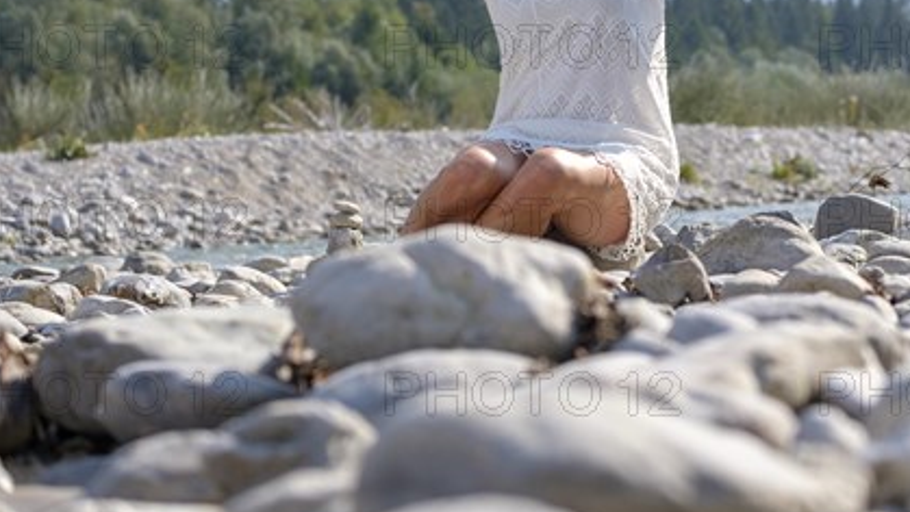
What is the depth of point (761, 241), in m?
4.398
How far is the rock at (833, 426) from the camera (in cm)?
218.9
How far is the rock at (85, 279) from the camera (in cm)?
563.7
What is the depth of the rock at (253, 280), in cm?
543.4
